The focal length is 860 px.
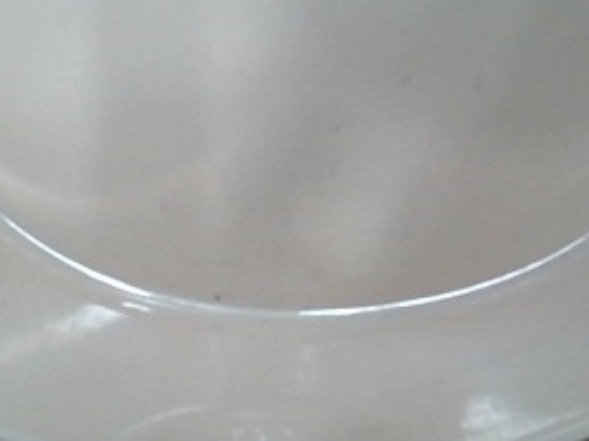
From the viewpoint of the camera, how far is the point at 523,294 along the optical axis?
7.35 inches

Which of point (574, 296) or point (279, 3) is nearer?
point (574, 296)

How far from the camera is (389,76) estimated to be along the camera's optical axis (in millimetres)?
198

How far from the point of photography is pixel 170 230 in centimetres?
20.4

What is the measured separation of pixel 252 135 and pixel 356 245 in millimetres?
36

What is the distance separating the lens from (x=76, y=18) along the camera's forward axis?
0.205m

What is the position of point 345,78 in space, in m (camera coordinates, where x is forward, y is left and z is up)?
(0.199, -0.012, 0.033)

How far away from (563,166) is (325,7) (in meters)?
0.066

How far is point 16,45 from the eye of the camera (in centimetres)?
20.6

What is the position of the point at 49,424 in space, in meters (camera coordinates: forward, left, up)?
(0.157, 0.045, -0.037)

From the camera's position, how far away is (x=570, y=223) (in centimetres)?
19.2

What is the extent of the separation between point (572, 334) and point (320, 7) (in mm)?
92

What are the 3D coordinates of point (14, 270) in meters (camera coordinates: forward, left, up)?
(0.195, 0.063, -0.011)

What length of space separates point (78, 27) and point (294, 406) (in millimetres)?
103

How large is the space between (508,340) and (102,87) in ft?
0.361

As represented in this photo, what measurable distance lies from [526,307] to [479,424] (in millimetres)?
36

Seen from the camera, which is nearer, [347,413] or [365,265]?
[347,413]

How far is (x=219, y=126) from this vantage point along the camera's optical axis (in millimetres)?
203

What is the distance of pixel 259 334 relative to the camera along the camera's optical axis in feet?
0.630

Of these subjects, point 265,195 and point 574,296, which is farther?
point 265,195

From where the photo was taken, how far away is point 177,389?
0.570 ft
